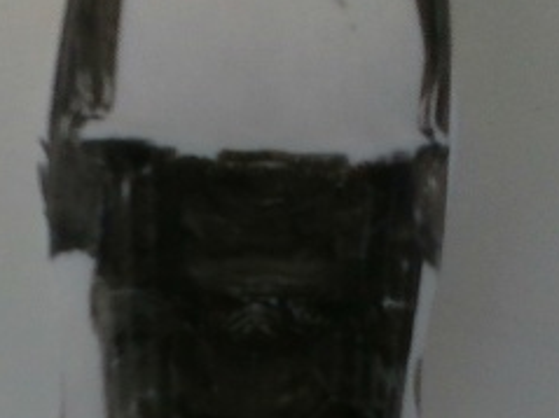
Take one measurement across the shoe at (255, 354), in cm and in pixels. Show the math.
Physical size: about 3.9 cm
Endpoints: (59, 354), (419, 354)
Apparent size = 419 - 59 = 360 px
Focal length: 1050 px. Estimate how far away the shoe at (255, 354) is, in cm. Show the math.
Distance = focal length * physical size / apparent size = 1050 * 3.9 / 360 = 11.4 cm
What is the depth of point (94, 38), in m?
0.11
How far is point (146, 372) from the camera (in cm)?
10.8
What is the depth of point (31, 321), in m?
0.16
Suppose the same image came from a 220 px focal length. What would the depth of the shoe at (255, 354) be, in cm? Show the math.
Distance = focal length * physical size / apparent size = 220 * 3.9 / 360 = 2.4 cm
